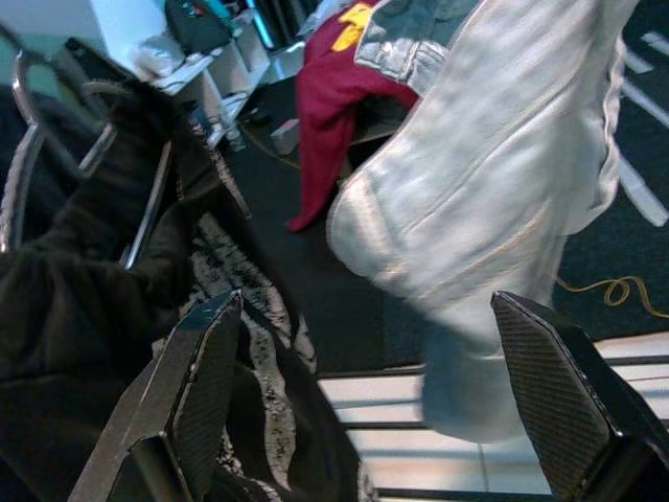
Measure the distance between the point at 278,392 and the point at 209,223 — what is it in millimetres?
147

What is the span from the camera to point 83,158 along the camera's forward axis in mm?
253

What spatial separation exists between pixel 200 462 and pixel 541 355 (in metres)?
0.071

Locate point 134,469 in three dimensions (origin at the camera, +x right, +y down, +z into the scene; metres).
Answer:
(-0.031, 0.035, 0.065)

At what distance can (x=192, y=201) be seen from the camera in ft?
0.899

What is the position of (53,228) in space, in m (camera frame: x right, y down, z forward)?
(-0.141, -0.008, 0.211)

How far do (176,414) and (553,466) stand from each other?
2.88 inches

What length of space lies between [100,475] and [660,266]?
1084 mm

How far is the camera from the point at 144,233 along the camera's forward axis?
0.254 meters

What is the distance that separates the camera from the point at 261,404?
31.8 cm

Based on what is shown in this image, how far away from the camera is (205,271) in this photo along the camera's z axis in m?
0.296

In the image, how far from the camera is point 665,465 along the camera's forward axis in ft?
0.209

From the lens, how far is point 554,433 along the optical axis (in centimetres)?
8.3

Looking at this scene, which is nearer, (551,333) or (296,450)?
(551,333)

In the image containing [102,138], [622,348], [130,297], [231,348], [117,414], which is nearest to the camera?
[117,414]

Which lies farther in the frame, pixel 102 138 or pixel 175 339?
pixel 102 138

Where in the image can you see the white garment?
(491, 178)

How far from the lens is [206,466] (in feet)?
0.260
